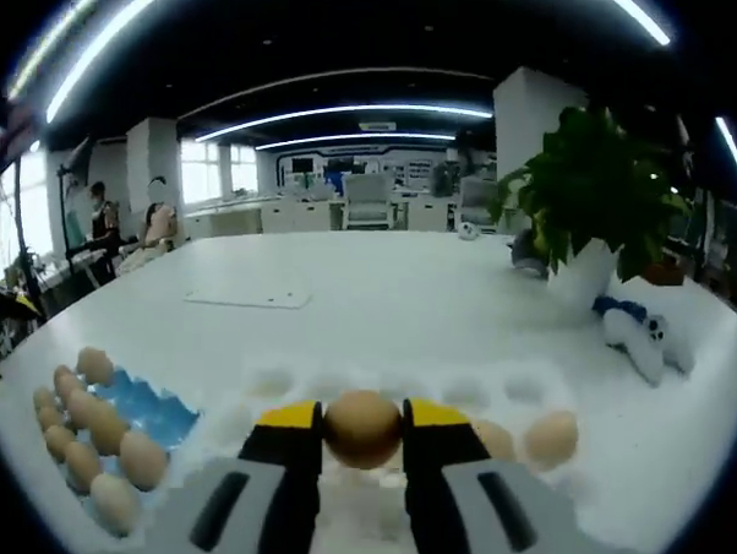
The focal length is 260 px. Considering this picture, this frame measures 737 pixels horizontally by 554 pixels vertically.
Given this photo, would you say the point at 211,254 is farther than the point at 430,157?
No

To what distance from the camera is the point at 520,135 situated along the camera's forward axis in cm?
237.5

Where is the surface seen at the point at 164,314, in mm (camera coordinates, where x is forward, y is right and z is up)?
(346, -359, -65)

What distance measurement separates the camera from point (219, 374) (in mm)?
229

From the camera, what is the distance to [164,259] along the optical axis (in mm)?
709

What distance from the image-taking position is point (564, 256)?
0.290m

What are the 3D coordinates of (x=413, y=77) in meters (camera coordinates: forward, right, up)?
(3.002, 0.693, 3.022)

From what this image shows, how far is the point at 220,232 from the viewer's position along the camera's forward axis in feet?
9.241

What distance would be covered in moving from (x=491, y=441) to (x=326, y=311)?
28.9 cm

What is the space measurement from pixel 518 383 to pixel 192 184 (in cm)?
595.4

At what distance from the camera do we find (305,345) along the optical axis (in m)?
0.290

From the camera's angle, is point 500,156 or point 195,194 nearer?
point 500,156

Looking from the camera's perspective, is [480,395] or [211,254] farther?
[211,254]

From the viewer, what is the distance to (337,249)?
69.4 centimetres

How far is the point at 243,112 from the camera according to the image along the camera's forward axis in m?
3.847

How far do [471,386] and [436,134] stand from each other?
6421 millimetres

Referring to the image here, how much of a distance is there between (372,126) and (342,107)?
1.414 metres

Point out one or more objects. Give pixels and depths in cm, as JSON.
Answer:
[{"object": "white tray", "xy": [507, 389], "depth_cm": 16.8}, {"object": "egg", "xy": [361, 428], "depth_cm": 9.5}]
